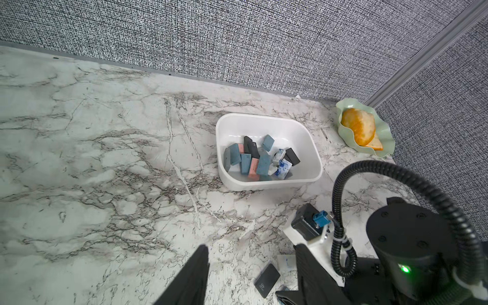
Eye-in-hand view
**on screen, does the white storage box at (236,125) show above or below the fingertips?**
The white storage box at (236,125) appears above the fingertips in the photo.

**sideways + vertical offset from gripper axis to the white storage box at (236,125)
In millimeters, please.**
In gripper coordinates, pointing the fingers straight at the white storage box at (236,125) calls for a shift of 30 mm to the left and 35 mm down.

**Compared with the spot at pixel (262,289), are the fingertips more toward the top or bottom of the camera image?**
The fingertips are nearer the top of the camera image than the spot at pixel (262,289).

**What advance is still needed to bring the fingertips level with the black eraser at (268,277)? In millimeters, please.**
About 113 mm, forward only.

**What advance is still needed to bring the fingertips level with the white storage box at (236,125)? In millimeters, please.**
About 327 mm, forward only.

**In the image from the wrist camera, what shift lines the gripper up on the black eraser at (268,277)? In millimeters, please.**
Move 33 mm to the right and 224 mm down.

